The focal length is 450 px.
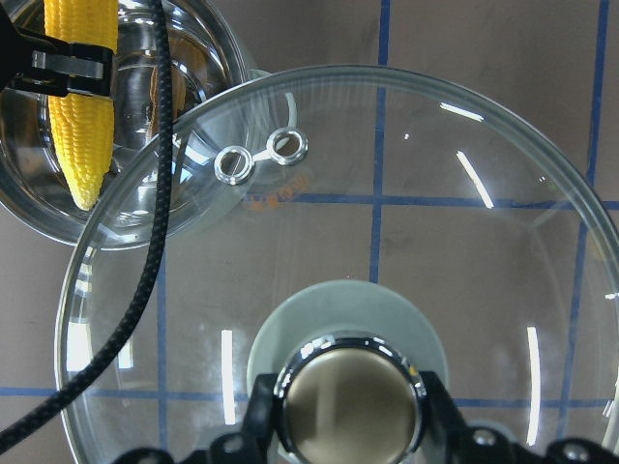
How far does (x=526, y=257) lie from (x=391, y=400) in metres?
0.388

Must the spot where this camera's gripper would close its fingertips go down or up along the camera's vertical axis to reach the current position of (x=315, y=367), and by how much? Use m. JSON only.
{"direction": "up", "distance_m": 0.019}

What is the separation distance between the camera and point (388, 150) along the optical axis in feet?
1.471

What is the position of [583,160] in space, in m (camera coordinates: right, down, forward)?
(0.296, -0.075, 0.493)

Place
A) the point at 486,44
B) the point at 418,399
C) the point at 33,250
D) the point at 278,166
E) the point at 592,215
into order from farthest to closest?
the point at 33,250, the point at 486,44, the point at 278,166, the point at 592,215, the point at 418,399

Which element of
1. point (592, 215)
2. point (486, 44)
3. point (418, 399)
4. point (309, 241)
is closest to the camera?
point (418, 399)

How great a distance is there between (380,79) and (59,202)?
328mm

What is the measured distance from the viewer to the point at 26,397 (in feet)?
1.736

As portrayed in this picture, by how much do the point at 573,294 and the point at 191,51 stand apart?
0.441 meters

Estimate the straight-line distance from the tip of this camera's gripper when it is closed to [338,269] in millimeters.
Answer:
328

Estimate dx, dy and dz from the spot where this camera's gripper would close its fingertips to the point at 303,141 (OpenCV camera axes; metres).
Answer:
(-0.017, -0.105, 0.070)

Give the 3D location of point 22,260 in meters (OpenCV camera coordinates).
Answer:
(-0.335, 0.036, 0.509)

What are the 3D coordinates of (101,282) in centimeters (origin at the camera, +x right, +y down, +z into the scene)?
(-9.9, 2.5, 20.6)

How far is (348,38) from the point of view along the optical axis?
47.7cm

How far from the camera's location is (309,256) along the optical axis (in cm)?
44.2

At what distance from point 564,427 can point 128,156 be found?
513mm

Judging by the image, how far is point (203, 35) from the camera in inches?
15.97

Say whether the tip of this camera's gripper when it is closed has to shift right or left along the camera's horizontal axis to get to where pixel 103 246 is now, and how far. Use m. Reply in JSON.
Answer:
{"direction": "left", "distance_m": 0.107}

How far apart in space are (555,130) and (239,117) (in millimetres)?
416

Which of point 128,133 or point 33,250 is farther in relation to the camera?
point 33,250

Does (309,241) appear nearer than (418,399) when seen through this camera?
No

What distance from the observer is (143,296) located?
0.207m

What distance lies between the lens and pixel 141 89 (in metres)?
0.453

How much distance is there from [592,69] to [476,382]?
1.208 ft

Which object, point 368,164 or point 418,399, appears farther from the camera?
point 368,164

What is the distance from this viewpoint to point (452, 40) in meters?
0.477

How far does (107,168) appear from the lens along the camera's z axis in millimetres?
357
